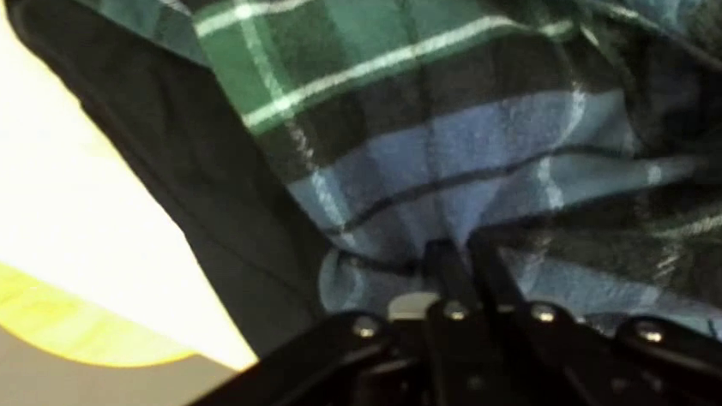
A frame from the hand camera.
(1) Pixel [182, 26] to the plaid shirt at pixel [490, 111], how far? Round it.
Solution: about 4 in
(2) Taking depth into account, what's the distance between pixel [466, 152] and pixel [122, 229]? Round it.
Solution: about 6 in
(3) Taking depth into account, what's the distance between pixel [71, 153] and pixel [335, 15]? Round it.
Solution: about 5 in
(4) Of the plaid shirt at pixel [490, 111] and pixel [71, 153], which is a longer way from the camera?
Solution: pixel [71, 153]
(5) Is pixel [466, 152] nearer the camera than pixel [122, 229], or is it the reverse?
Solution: pixel [466, 152]
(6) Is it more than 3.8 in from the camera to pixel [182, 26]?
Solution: yep
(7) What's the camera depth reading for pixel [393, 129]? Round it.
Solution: about 7 in
